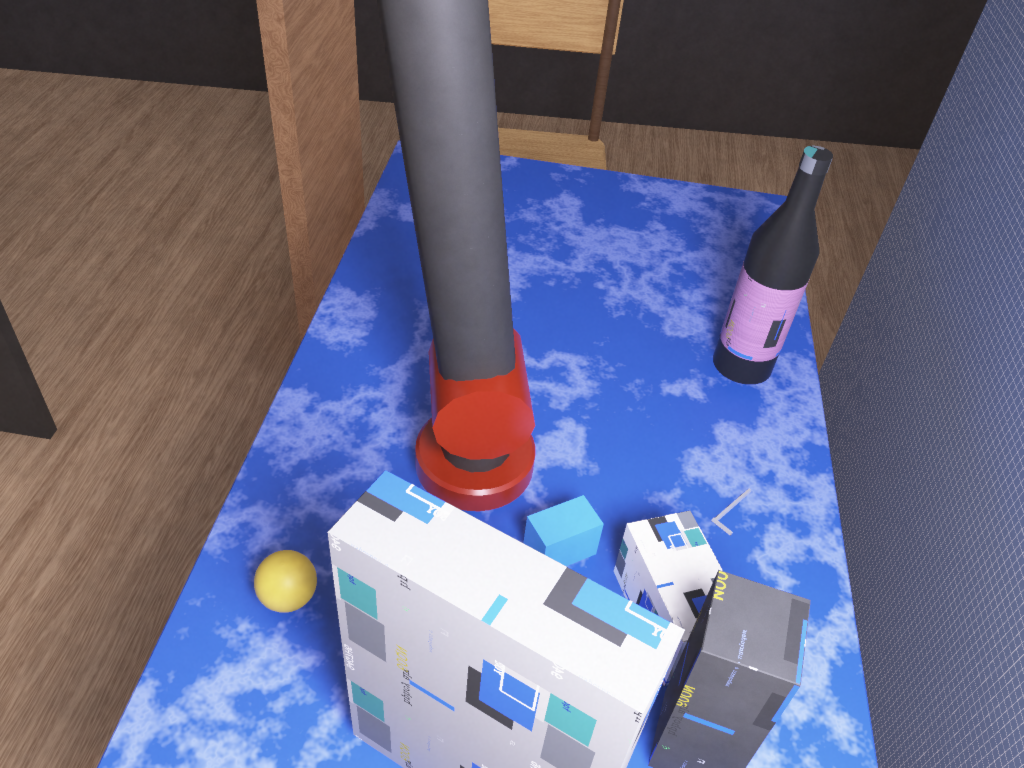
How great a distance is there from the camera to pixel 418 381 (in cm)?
104.5

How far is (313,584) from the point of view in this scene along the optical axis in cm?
80.1

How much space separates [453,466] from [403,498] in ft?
1.175

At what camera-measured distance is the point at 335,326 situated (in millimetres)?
1103

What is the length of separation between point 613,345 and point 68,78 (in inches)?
115.09

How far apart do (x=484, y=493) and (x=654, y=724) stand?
0.273 meters

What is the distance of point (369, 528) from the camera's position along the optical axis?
535 millimetres

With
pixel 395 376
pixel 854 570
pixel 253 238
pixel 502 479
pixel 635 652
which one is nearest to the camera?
pixel 635 652

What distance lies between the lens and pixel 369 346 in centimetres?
108.2

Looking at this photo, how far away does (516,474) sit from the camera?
91.0 cm

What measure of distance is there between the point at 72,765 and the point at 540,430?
111.5 cm

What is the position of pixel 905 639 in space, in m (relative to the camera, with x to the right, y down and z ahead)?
(0.505, 0.328, 1.117)

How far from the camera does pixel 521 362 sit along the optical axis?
864mm

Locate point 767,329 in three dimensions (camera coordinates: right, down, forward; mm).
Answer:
(299, -64, 1019)

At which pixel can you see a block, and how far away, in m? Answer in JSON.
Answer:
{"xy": [565, 531], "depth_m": 0.842}

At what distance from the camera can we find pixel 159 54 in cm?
314.8

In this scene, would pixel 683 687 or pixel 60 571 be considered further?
pixel 60 571

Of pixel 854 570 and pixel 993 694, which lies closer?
pixel 993 694

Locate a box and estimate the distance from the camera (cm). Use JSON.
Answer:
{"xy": [484, 643], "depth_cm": 51.3}
